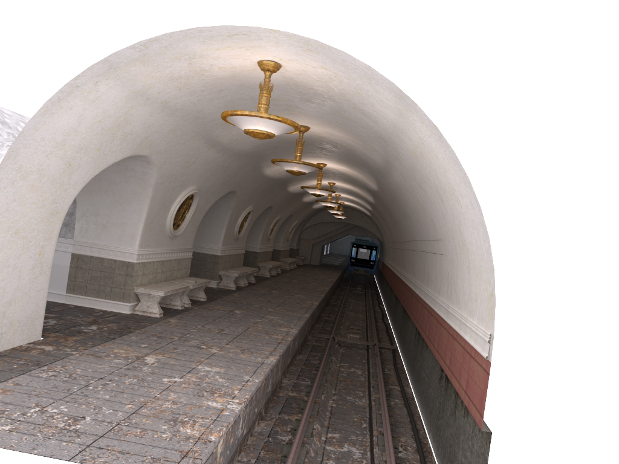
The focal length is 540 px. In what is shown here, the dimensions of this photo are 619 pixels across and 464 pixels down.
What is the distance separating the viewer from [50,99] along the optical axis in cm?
579

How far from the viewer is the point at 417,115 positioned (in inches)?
223

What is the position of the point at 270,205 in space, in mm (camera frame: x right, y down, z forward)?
(-1471, -1015, 20218)

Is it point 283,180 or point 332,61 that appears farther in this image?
point 283,180

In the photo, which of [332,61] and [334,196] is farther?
[334,196]

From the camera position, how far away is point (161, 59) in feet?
20.5

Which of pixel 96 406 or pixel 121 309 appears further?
pixel 121 309

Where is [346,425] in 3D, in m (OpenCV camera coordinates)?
(0.63, 3.27, 9.05)

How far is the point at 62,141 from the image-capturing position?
654cm

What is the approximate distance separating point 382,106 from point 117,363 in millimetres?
4614

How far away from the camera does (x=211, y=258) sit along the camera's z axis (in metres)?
16.1

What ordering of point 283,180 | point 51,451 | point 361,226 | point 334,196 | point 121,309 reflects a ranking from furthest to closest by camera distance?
1. point 361,226
2. point 334,196
3. point 283,180
4. point 121,309
5. point 51,451

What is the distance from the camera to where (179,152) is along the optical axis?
377 inches

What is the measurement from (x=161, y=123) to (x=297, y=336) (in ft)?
16.5

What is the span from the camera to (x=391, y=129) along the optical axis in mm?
7285

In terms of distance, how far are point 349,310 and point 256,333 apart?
48.0 ft

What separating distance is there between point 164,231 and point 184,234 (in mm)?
1342

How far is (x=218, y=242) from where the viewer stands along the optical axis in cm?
1613

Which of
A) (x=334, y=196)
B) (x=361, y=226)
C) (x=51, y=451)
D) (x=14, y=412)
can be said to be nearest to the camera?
(x=51, y=451)

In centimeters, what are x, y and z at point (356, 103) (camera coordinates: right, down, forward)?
(63, -174, 726)

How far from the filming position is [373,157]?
35.0ft

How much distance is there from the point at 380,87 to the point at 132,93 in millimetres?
3145

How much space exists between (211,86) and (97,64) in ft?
6.56
